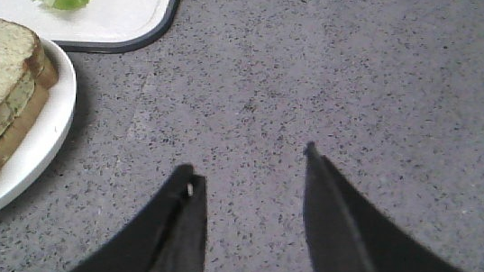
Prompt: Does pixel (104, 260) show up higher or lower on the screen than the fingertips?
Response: lower

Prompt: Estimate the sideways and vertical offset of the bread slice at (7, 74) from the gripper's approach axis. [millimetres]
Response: 166 millimetres left, then 38 millimetres down

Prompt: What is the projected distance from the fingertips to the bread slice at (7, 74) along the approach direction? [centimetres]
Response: 18.7 centimetres

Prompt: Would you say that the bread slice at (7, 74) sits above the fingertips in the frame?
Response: yes

